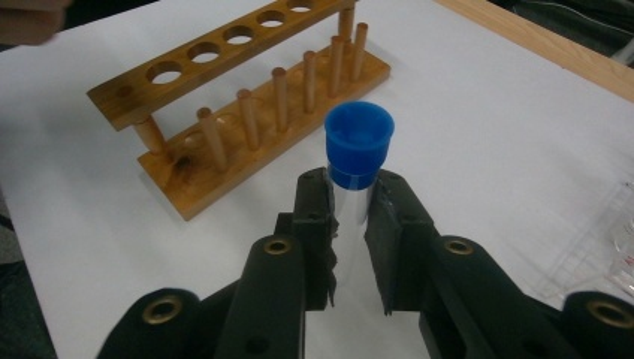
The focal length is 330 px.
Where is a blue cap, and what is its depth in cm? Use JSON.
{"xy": [359, 138], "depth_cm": 7.3}
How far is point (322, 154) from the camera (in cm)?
28.1
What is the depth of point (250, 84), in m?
0.329
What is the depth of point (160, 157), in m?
0.248
